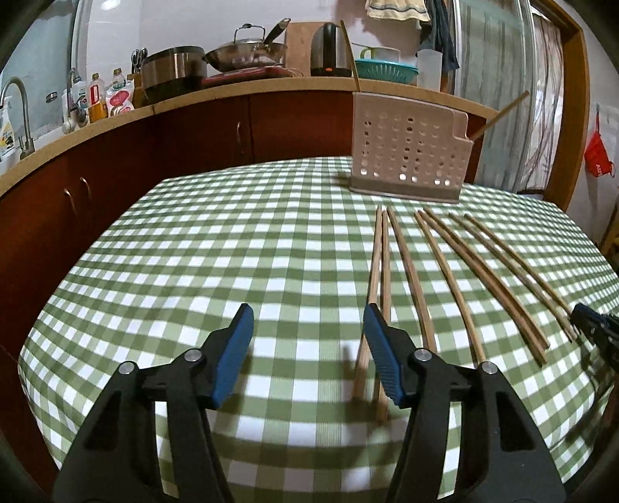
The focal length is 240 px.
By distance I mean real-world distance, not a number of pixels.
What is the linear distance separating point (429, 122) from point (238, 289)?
0.987ft

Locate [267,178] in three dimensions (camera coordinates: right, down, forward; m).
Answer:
(-0.069, -0.120, 0.386)

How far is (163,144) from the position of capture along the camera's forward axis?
66.0 cm

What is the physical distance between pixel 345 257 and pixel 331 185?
172 mm

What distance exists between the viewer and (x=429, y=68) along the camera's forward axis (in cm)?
67.8

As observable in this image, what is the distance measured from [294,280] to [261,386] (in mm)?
94

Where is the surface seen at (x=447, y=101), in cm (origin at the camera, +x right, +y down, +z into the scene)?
(39.1, -41.6, 49.0)

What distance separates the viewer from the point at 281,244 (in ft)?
0.784

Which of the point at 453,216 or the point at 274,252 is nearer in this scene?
the point at 274,252

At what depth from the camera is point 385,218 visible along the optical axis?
27.2 cm

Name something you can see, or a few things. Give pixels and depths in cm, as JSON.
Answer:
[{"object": "pale perforated utensil basket", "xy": [407, 149], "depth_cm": 28.5}, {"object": "green checked tablecloth", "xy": [233, 252], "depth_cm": 23.1}, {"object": "kitchen counter", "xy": [233, 87], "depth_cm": 53.7}]

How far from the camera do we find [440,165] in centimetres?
29.0

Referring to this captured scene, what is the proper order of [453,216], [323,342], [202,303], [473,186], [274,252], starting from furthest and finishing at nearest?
[473,186], [453,216], [274,252], [202,303], [323,342]

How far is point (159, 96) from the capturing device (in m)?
0.630

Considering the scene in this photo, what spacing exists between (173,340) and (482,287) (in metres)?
0.271

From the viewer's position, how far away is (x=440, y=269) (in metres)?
0.206

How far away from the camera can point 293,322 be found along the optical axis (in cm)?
16.4

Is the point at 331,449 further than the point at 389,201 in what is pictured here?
No
